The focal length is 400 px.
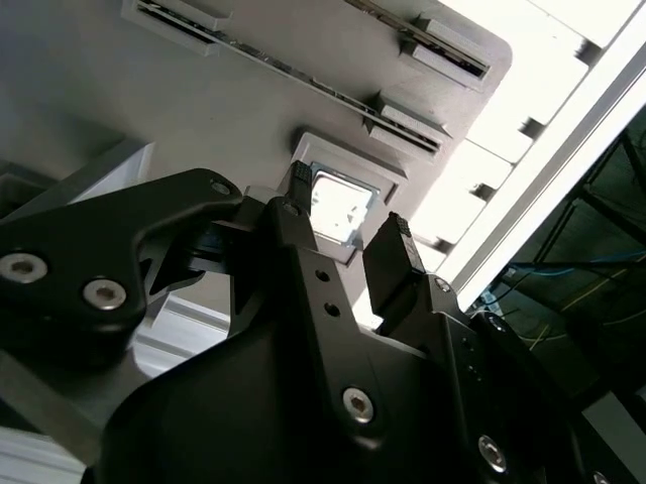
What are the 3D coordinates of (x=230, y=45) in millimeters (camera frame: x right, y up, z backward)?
(-39, 82, -169)

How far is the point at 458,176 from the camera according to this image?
22.2cm

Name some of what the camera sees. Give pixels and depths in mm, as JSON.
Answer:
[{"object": "cpu", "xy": [337, 206], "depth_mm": 207}]

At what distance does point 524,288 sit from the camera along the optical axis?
1.273m

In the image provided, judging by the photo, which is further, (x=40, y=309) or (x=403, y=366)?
(x=403, y=366)

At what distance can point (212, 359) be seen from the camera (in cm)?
6.8

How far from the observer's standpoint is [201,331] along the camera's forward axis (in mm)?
278

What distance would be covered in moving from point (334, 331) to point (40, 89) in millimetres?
202

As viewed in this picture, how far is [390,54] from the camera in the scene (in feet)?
0.601

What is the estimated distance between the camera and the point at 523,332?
1374 millimetres

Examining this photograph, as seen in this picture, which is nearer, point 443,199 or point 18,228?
point 18,228

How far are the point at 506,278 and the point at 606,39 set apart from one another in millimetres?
1152

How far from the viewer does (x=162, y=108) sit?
0.641 feet

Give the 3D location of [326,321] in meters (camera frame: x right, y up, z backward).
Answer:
(0.001, -0.016, -0.078)

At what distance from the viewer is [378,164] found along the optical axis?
202 millimetres

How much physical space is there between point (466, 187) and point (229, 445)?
202mm

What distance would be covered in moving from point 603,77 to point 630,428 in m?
1.672

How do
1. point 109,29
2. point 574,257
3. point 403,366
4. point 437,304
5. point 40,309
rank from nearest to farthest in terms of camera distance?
point 40,309, point 403,366, point 437,304, point 109,29, point 574,257
